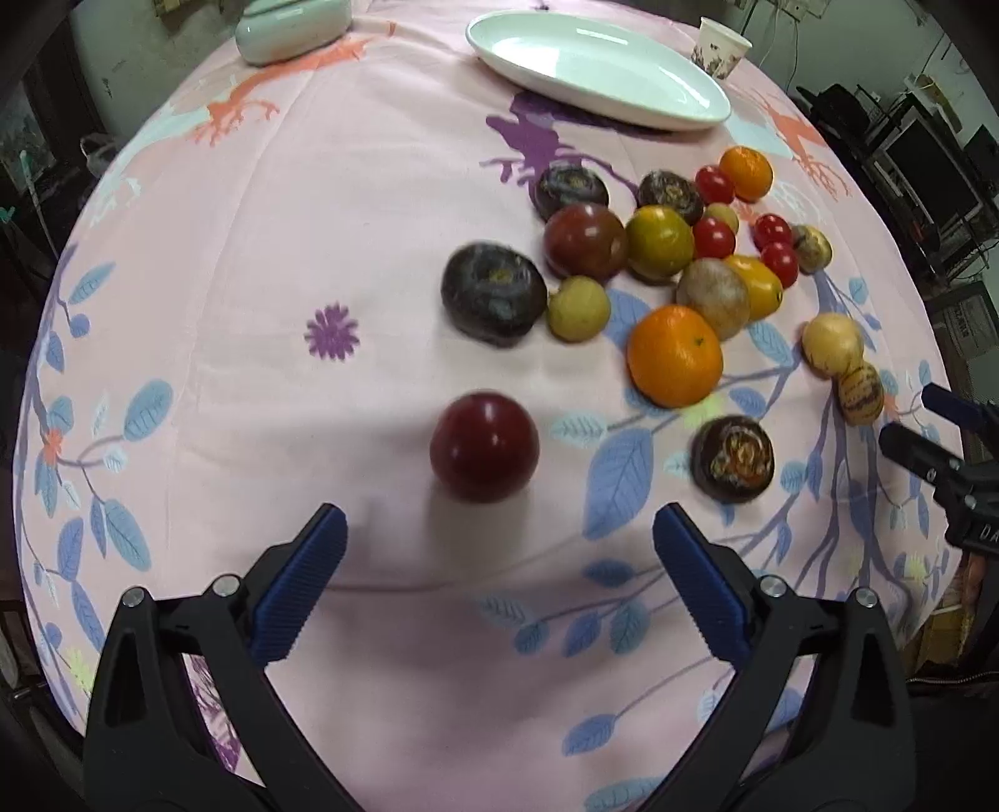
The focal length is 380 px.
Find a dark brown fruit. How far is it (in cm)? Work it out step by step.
Position in the image: (484, 446)
Edge pixels: (446, 409), (523, 486)
Apparent size = sqrt((523 - 446)^2 + (486 - 409)^2) = 109 px
Real size: about 3.7 cm
Depth = focal length * real size / apparent size = 380 * 3.7 / 109 = 12.9 cm
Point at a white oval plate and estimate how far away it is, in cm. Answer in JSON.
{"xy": [619, 85], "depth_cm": 25.5}
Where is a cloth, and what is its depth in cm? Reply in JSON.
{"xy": [248, 353], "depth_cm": 15.1}
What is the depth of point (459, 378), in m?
0.161
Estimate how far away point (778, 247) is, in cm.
18.6
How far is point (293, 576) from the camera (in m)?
0.075
